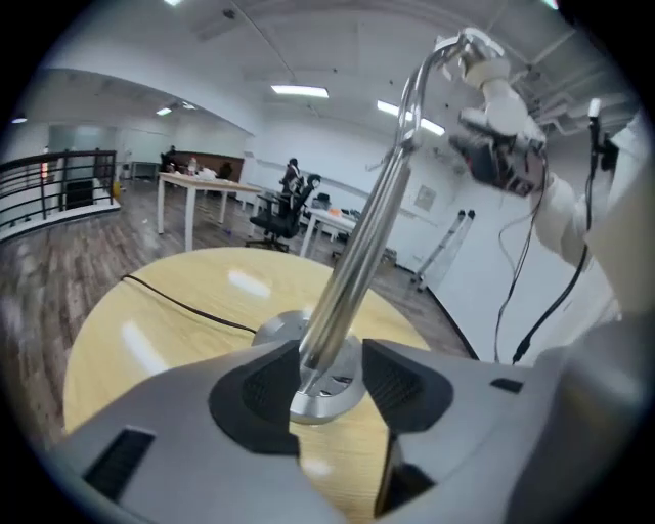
Question: Quick one: depth of the desk lamp @ [360, 245]? [feet] Digits only. If something is missing from the image, reply skip.
Answer: 0.4

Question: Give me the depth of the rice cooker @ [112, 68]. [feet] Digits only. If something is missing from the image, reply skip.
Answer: skip

